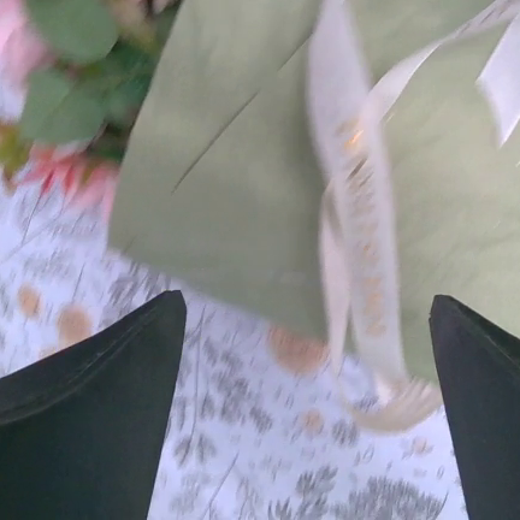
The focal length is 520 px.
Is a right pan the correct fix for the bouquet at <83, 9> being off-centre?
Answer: No.
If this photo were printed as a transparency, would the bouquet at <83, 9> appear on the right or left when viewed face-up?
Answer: Left.
